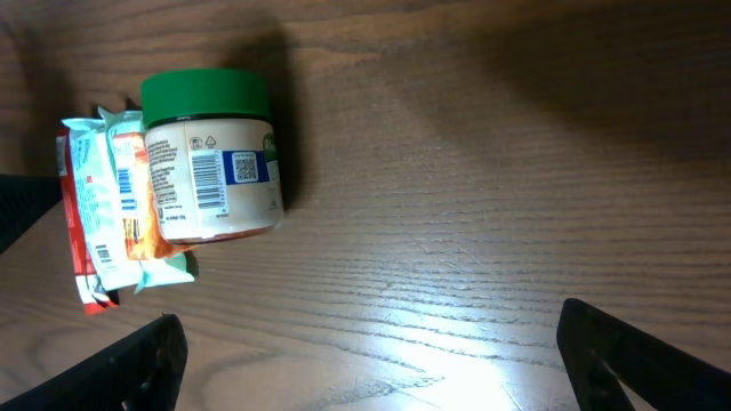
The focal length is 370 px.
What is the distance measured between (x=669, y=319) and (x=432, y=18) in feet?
0.598

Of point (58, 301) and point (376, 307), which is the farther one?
point (58, 301)

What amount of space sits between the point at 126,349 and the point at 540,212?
175 mm

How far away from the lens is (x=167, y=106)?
178 millimetres

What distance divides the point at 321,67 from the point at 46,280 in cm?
33.0

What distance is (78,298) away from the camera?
324 mm

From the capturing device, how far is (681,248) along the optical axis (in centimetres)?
16.2

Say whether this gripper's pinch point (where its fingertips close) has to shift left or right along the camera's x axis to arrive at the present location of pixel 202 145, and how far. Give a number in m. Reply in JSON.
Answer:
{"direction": "left", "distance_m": 0.077}

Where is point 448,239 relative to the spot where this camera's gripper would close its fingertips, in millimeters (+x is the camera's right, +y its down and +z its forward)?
(47, -16, 105)

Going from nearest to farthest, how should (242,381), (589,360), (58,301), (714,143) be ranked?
(589,360) < (714,143) < (242,381) < (58,301)

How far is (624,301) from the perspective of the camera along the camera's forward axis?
173 mm

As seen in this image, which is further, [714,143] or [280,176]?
[280,176]

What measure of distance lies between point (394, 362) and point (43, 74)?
0.362m

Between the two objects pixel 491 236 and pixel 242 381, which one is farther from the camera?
pixel 242 381

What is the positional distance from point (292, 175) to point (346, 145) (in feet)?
0.133

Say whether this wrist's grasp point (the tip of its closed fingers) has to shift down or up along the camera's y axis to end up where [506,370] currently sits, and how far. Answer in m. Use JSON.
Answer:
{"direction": "down", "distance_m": 0.054}

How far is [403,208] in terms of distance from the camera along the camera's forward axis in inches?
8.15

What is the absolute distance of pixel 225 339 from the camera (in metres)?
0.266

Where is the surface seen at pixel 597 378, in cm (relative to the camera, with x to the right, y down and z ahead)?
(5.3, 3.9, 8.2)

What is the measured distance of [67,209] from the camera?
0.295m

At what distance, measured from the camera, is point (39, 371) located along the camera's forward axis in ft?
1.175

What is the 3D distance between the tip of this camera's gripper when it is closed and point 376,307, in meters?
0.128

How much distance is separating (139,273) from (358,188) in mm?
172

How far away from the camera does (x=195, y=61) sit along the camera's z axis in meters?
0.248

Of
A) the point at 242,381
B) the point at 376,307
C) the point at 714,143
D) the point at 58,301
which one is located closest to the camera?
the point at 714,143

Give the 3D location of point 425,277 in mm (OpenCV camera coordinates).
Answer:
(35, 41, 207)

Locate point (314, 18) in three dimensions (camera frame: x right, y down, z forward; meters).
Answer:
(-0.027, -0.107, 0.213)
